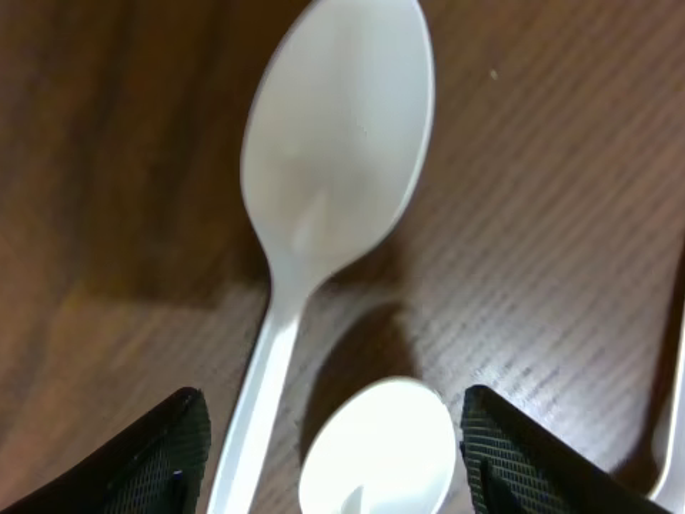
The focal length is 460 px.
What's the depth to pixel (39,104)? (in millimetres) 105 mm.
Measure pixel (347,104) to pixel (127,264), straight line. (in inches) 2.7 in.
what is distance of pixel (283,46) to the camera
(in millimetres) 96 mm.
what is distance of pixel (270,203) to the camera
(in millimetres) 106 mm.
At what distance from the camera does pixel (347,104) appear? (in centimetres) 9.8 cm.
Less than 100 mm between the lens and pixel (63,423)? No.
